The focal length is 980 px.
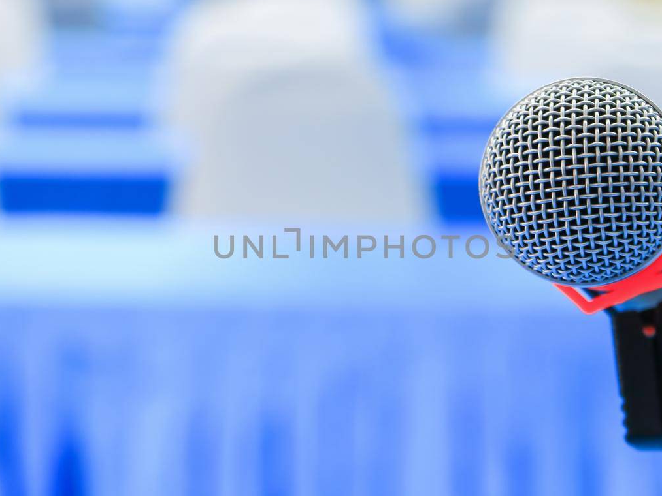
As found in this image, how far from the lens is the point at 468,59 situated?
3.54 m

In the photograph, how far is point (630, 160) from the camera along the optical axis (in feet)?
1.08

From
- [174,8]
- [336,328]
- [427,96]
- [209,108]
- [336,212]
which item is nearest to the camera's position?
[336,328]

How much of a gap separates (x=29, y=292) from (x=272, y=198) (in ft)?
2.76

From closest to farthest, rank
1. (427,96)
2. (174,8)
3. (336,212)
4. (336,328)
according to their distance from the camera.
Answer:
(336,328) → (336,212) → (427,96) → (174,8)

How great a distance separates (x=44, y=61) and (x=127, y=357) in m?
3.01

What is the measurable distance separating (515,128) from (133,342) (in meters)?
0.55

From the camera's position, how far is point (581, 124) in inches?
13.0

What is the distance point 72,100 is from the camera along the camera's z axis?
2.65 metres

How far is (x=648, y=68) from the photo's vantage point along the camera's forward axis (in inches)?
80.2

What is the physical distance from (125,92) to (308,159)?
1.30 m

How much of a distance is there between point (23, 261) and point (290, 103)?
0.80 m

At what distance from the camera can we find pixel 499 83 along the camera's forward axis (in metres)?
2.83

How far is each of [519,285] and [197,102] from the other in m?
1.53

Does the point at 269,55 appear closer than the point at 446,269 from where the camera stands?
No

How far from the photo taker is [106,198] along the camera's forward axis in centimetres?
214

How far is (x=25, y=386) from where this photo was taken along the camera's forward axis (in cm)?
83

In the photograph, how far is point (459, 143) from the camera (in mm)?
2248

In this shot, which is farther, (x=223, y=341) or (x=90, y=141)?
(x=90, y=141)

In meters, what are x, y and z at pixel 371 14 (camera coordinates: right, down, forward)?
(0.23, -1.31, 5.48)

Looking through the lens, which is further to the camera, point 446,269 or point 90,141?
point 90,141

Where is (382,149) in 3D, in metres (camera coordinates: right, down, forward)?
(0.09, -0.16, 1.60)

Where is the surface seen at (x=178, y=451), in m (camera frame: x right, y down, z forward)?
(-0.13, 0.17, 0.84)
